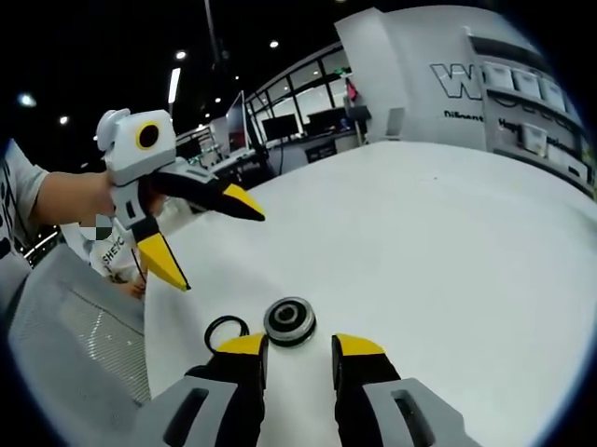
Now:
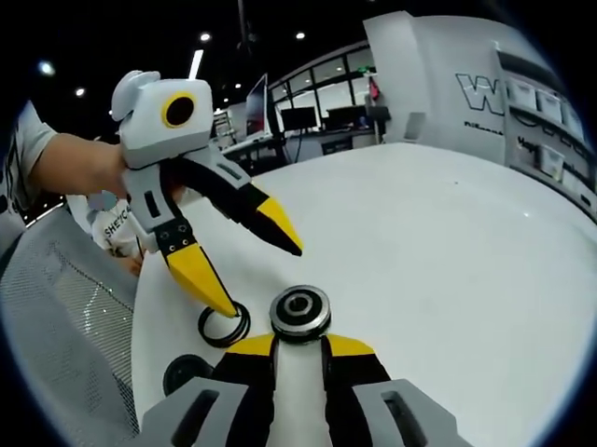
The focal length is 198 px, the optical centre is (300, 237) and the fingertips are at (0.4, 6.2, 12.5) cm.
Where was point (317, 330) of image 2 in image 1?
[303, 334]
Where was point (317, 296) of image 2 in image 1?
[302, 306]
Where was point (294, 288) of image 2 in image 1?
[282, 300]
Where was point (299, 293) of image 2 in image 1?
[287, 304]
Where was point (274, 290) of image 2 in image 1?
[267, 303]
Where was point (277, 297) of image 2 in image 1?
[269, 309]
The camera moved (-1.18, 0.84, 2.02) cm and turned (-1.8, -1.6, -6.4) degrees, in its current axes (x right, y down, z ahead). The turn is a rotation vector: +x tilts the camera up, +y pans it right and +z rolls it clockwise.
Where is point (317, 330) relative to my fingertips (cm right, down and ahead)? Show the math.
Same point in image 1: (303, 334)
Lens distortion: too large to triangulate
Estimated depth ≈ 11.5 cm
Right of the camera ≈ 1.1 cm
Down from the camera ≈ 5.9 cm
Offset = (right, down, depth) - fingertips = (1.1, 5.9, 11.5) - (0.4, 6.2, 12.5) = (0.7, -0.3, -1.0) cm
Would the fingertips close on that exact spot? yes
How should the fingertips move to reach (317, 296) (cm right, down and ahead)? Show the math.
Same point in image 1: (302, 306)
Lens distortion: small
Without the rotation = (302, 306) rotated by (1.8, 1.6, 6.4) degrees = (300, 299)
Disparity in x = 300 - 317 = -17 px
Pixels from centre = 300 - 300 = 0 px
Depth = (focal length · move right - pixels from centre · move ahead) / disparity = (198 · (-1.18) - 0 · 2.02) / (-17) = (-233.64 - 0) / (-17) = -233.64 / (-17) = 13.7 cm
Right of the camera ≈ 1.3 cm
Down from the camera ≈ 4.3 cm
Offset = (right, down, depth) - fingertips = (1.3, 4.3, 13.7) - (0.4, 6.2, 12.5) = (0.9, -1.9, 1.2) cm
Would the fingertips close on that exact spot? no
